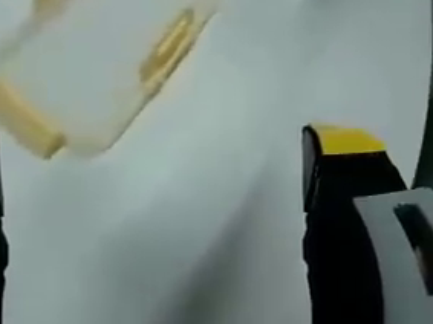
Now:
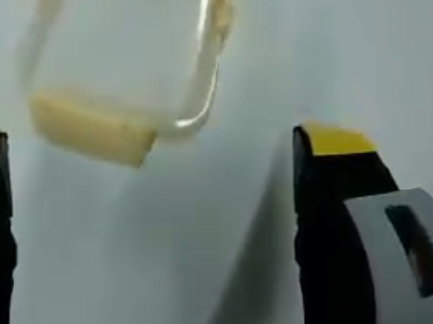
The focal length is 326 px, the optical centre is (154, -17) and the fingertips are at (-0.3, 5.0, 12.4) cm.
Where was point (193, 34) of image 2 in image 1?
[123, 86]
